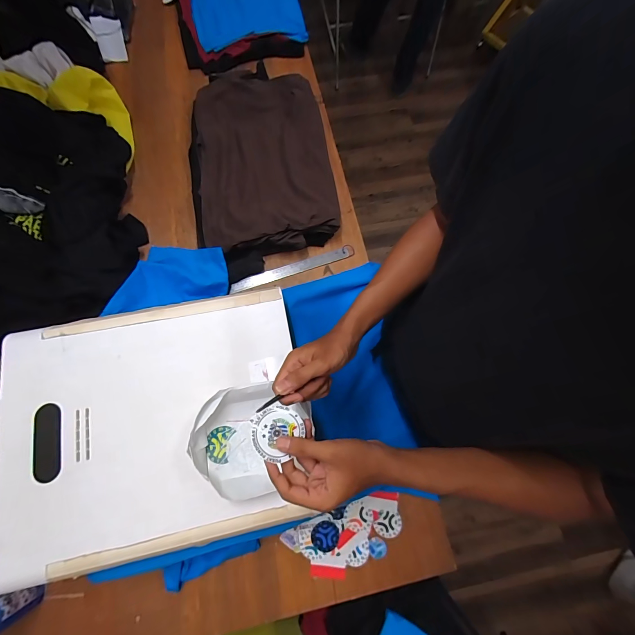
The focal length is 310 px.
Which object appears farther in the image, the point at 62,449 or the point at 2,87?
the point at 2,87

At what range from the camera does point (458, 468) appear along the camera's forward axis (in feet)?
1.202

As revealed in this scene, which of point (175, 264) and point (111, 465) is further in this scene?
point (175, 264)

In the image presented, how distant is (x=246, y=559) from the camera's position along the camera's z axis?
2.015ft

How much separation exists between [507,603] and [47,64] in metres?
2.413

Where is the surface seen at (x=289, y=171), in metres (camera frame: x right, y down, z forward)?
(-0.075, -0.392, 0.833)

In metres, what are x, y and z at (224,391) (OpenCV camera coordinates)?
(-0.151, 0.120, 0.501)

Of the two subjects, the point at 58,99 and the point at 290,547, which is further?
the point at 58,99

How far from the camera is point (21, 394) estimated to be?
528 mm

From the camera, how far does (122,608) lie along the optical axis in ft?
1.951

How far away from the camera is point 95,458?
0.508m

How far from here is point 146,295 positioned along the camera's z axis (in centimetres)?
71.4

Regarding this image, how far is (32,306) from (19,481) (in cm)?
37.1

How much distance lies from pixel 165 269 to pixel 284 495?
1.988ft

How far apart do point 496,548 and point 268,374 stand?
1.409m

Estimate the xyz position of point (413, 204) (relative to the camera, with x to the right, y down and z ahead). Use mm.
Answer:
(544, -639, 1765)

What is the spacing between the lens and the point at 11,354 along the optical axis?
545 millimetres

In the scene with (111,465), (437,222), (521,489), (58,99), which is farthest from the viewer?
(58,99)

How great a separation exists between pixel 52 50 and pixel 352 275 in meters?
1.017

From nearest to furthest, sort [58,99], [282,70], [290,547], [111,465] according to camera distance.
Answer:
[111,465] → [290,547] → [58,99] → [282,70]

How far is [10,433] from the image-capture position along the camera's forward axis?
0.517 m

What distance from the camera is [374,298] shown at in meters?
0.452

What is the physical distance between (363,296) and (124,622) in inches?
29.56
